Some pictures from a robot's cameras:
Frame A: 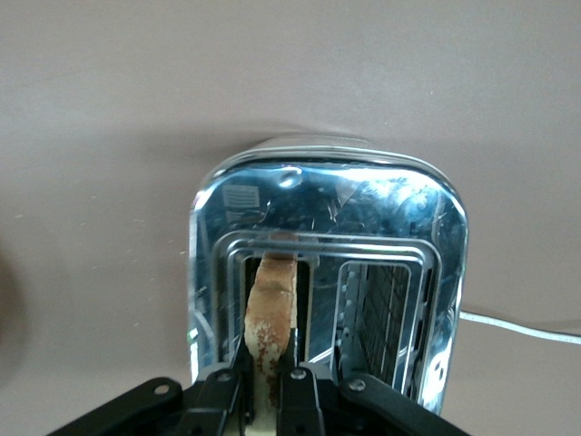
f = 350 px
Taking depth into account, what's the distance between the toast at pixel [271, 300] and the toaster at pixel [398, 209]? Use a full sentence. As the crow flies, the toast at pixel [271, 300] to the toaster at pixel [398, 209] is 8.1 centimetres.
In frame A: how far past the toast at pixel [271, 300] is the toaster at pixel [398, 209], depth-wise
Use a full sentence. The depth gap between the toast at pixel [271, 300] and the farther toaster at pixel [398, 209] is 3.6 centimetres.
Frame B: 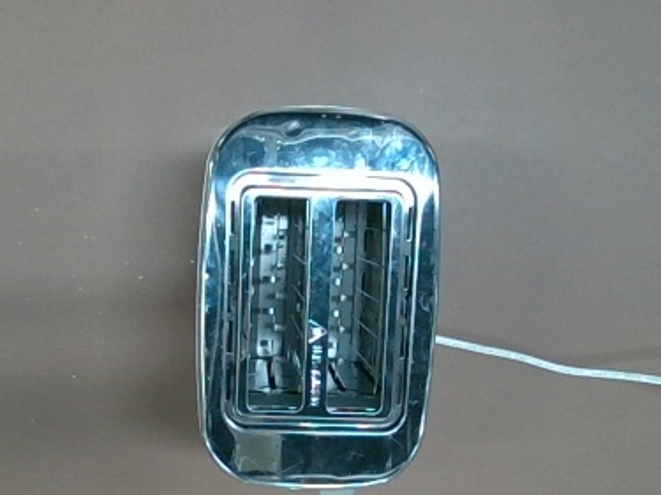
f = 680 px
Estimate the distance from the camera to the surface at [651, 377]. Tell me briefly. The surface at [651, 377] is at a depth of 66.3 centimetres.
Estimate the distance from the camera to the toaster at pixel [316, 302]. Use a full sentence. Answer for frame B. The z-distance from the camera to the toaster at pixel [316, 302] is 44.3 centimetres.
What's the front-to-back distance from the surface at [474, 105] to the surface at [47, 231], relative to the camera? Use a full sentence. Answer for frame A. The surface at [47, 231] sits deeper in the scene than the surface at [474, 105], by 5.1 centimetres.
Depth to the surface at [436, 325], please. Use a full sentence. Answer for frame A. The camera sees the surface at [436, 325] at a depth of 19.7 centimetres.
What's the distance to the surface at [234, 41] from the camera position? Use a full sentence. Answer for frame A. The surface at [234, 41] appears at a camera distance of 32.7 centimetres.
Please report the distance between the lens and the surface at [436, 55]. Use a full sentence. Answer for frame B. Measured from the camera, the surface at [436, 55] is 62.4 centimetres away.
